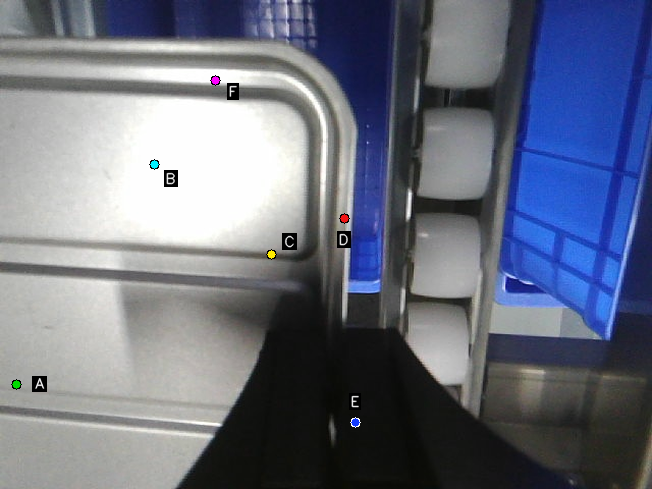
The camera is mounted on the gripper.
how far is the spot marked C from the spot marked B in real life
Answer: About 3.5 cm apart.
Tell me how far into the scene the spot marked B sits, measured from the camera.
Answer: Roughly 11.7 cm.
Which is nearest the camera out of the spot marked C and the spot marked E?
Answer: The spot marked E, it seems.
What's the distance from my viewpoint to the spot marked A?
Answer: 14.7 cm, roughly.
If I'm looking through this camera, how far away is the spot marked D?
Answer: Depth: 11.4 cm.
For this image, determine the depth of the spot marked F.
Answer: About 10.7 cm from the camera.
